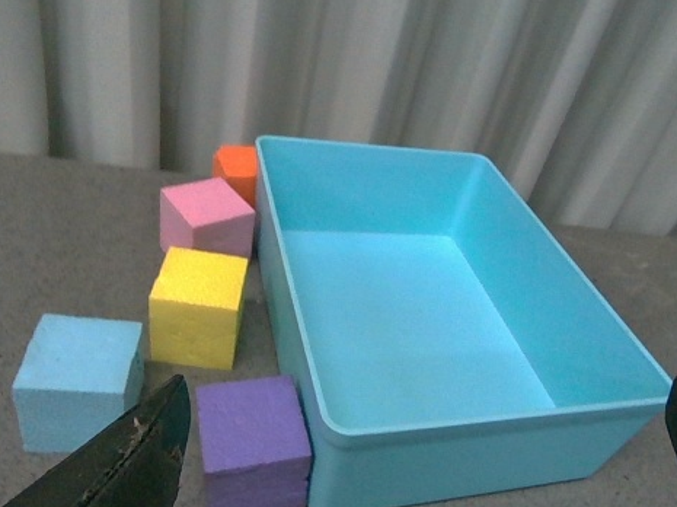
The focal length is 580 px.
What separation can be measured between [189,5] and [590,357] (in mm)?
504

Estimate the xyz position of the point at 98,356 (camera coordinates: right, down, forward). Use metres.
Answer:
(-0.144, 0.062, 0.355)

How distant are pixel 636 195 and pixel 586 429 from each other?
0.513 meters

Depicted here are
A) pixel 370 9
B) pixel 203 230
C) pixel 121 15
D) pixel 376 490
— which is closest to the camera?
pixel 376 490

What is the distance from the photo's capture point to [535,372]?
1.617 ft

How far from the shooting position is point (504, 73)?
66.1cm

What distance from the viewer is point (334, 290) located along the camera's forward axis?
53.1 centimetres

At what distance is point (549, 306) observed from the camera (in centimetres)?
47.8

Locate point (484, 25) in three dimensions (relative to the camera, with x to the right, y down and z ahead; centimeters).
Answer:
(15.9, -24.8, 62.5)

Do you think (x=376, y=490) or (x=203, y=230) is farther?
(x=203, y=230)

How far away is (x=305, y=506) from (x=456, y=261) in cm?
33.1

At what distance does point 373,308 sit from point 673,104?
46.6 cm

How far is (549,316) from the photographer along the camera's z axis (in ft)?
1.565

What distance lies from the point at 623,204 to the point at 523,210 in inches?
12.96

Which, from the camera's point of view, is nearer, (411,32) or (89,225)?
(89,225)

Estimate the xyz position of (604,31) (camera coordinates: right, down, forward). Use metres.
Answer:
(0.301, -0.251, 0.638)

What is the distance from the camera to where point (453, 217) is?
2.087 ft

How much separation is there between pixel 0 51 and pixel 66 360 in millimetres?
357

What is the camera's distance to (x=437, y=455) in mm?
324

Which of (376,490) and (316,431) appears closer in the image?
(316,431)

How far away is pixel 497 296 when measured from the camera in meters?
0.555

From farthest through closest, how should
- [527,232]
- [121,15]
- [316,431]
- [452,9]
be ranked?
[452,9], [121,15], [527,232], [316,431]

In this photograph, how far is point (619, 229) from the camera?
30.92 inches
